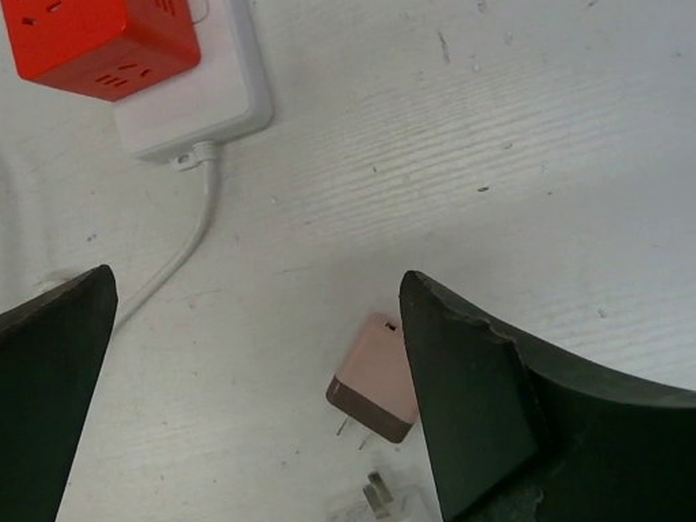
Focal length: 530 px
### If the picture were rotated 270 degrees clockwise, would the white plug adapter at pixel [385, 518] appear above or below the white power strip at pixel [219, 101]?
above

### Quick one: tapping the white plug adapter at pixel [385, 518] to move it farther from the white power strip at pixel [219, 101]. left or right side, as seen in the image?
left

### Which of the white plug adapter at pixel [385, 518] or the white power strip at pixel [219, 101] has the larger y coordinate if y increases downward in the image?
the white plug adapter

